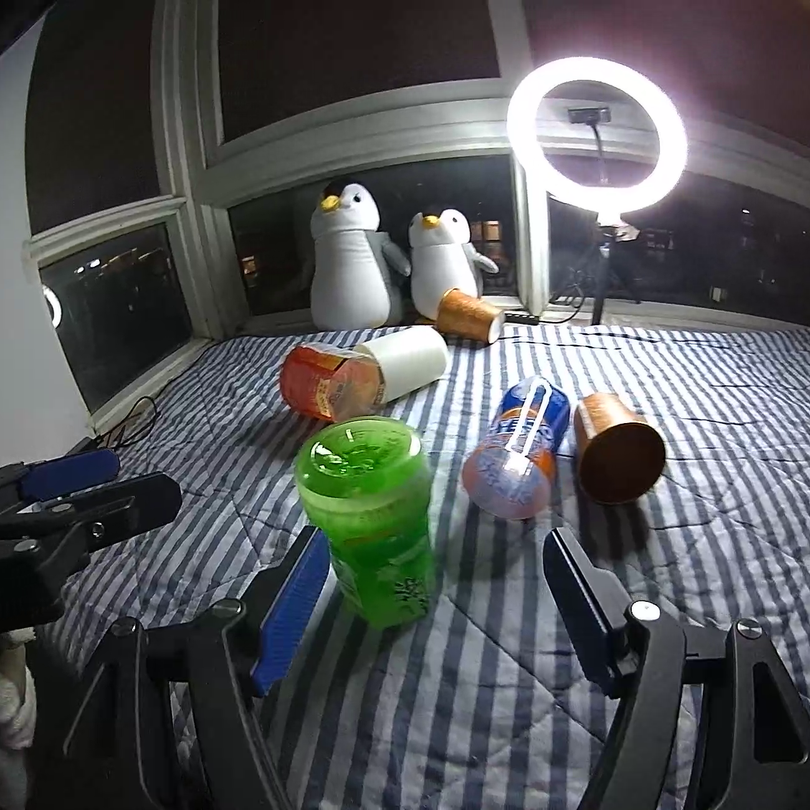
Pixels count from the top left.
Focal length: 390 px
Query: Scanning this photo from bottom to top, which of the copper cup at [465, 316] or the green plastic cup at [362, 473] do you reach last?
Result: the copper cup
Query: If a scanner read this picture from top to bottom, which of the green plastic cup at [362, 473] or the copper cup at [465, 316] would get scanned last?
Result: the green plastic cup
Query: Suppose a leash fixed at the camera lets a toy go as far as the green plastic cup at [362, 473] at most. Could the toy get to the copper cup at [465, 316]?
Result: no
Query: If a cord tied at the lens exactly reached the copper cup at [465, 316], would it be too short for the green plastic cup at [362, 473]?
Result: no
